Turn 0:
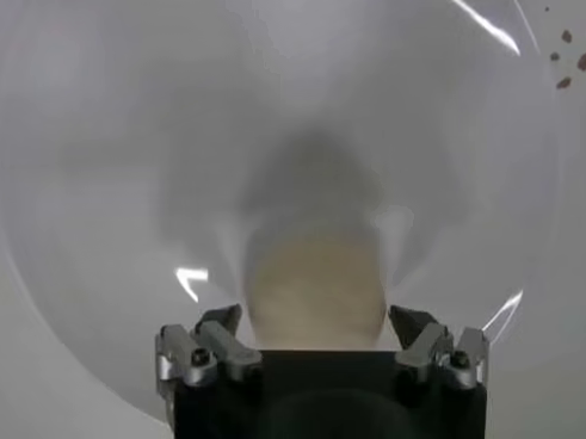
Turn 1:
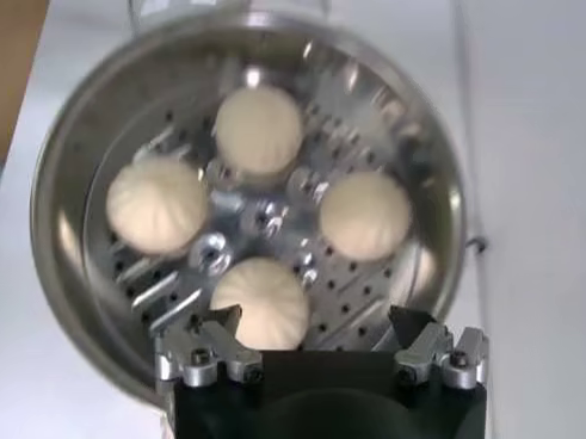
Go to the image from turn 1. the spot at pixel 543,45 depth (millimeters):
626
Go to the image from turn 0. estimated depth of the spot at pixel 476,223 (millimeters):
253
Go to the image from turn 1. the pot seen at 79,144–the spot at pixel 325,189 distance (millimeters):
198
